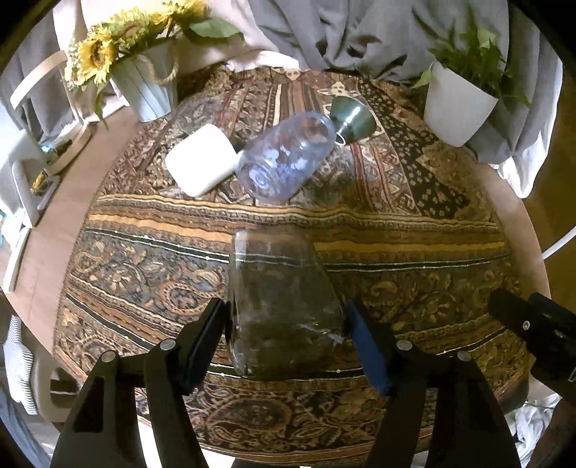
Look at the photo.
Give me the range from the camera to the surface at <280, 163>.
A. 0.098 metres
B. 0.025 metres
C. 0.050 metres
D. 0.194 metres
D.
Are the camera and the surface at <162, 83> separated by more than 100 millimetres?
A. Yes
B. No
A.
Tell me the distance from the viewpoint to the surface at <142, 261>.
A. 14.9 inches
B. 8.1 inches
B.
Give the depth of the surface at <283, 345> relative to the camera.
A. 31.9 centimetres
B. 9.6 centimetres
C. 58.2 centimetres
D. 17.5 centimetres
B.
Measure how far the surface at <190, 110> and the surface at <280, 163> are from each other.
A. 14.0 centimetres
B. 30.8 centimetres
B.
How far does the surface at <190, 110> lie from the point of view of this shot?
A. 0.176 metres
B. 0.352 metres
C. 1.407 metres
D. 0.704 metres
B.
